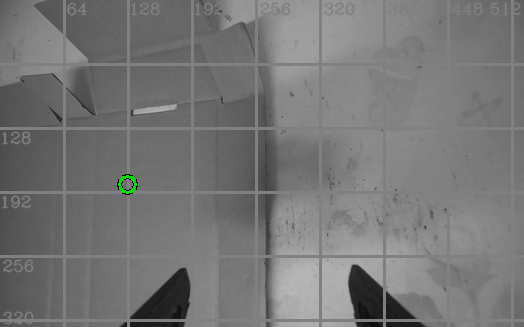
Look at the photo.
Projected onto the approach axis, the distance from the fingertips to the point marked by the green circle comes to 114 mm.
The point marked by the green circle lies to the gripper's left.
